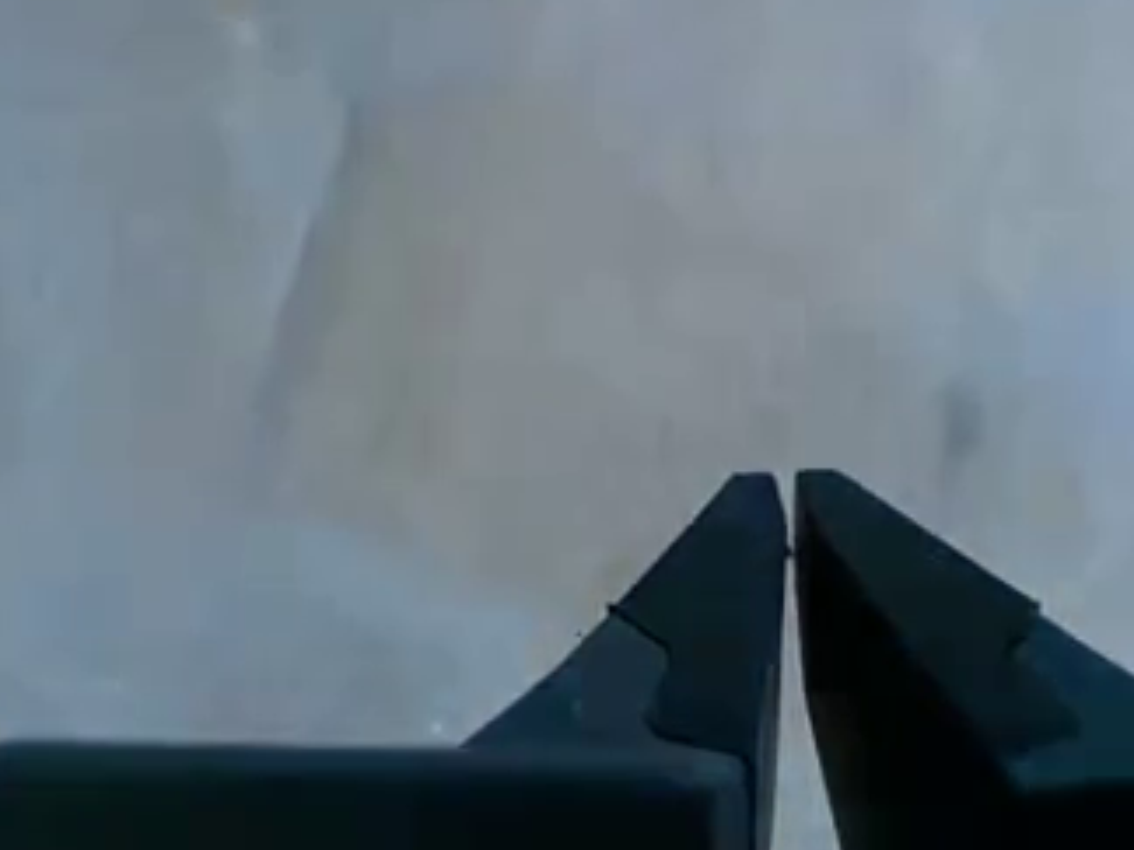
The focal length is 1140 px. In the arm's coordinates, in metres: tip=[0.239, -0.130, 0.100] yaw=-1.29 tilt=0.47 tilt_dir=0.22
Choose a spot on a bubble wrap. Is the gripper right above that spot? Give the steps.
Bubble wrap: pixel (673, 442)
Spot straight below the gripper: (687, 506)
Gap right in the picture: about -0.003 m
Gap up in the picture: about 0.011 m
Picture right, in the arm's axes = (cos(yaw), sin(yaw)) = (cos(-1.29), sin(-1.29)) = (0.277, -0.961)
Picture up, in the arm's axes = (-sin(yaw), cos(yaw)) = (0.961, 0.277)
Move = gap right * picture right + gap up * picture up = -0.003 * (0.277, -0.961) + 0.011 * (0.961, 0.277) = (0.010, 0.006) m
Target = tip + move = (0.239, -0.130) + (0.010, 0.006) = (0.249, -0.124) m
Length of the move = sqrt(0.010^2 + 0.006^2) = 0.012 m
Lined up (within 0.02 m)? 0.012 < 0.02, so yes
